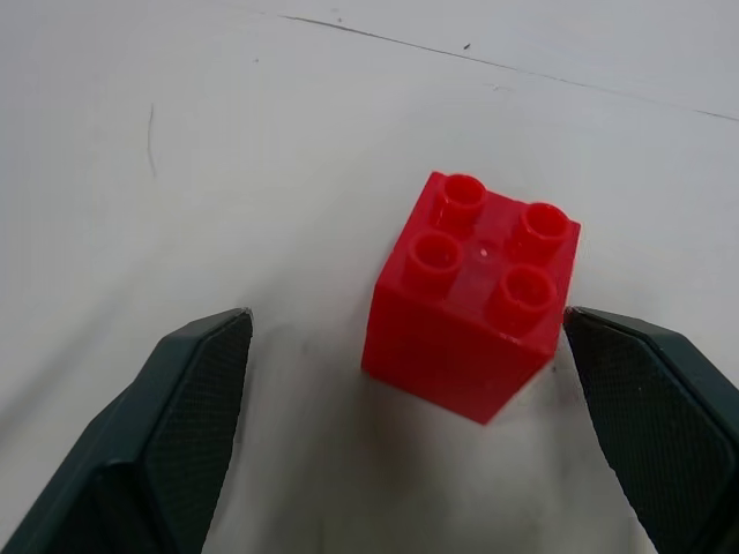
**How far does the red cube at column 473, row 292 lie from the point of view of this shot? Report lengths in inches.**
3.1 in

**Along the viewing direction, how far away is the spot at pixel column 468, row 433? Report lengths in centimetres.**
9.7 cm

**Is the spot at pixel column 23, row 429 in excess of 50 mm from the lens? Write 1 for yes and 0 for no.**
1

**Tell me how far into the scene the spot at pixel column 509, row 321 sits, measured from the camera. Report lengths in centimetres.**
7.4 cm

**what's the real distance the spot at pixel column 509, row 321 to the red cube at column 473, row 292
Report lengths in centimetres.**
0.8 cm

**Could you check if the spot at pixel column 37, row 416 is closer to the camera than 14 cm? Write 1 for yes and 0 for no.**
1

